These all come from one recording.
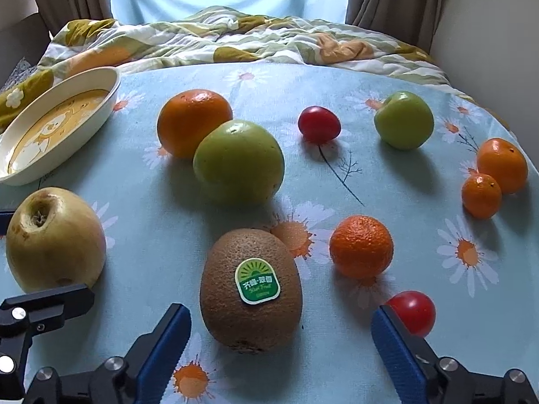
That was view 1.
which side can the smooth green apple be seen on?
right
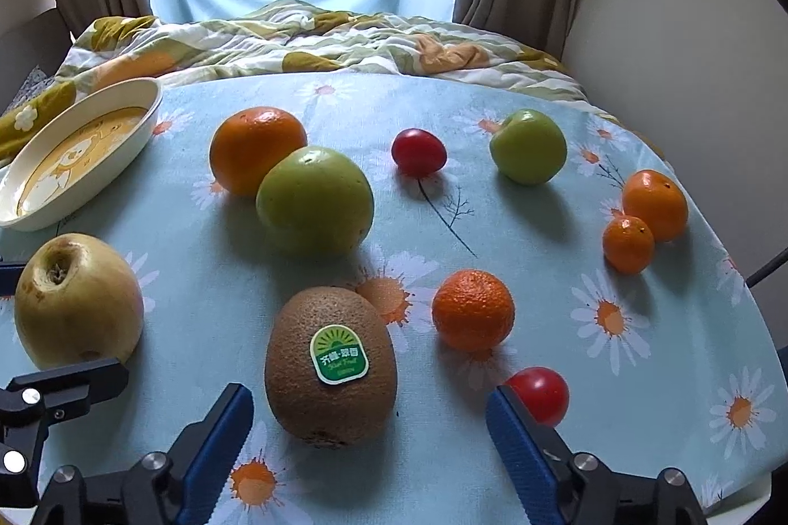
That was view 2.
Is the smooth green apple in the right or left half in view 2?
right
